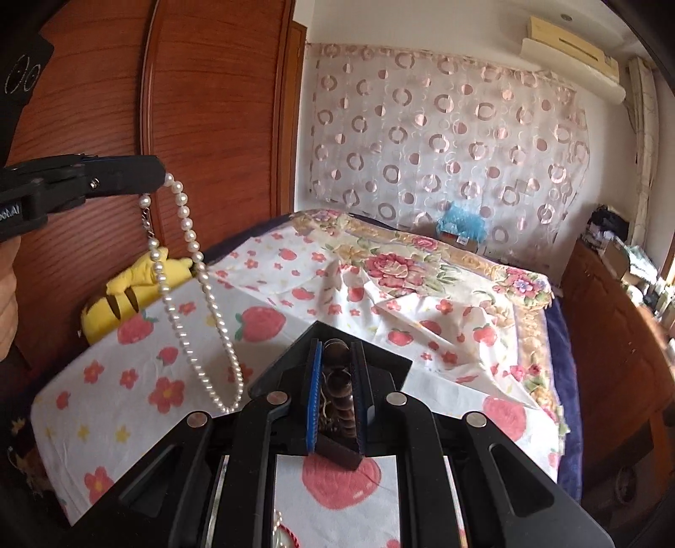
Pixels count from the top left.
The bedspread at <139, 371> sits twenty-seven centimetres from the camera.
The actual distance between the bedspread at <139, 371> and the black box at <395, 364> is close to thirty-four centimetres.
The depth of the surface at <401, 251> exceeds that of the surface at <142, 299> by sixty-nine centimetres.
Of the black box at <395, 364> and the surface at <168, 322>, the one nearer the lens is the black box at <395, 364>.
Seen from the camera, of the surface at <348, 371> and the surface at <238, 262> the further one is the surface at <238, 262>.
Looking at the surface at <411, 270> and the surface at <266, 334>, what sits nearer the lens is the surface at <266, 334>.
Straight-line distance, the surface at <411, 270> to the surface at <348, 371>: one hundred four centimetres.
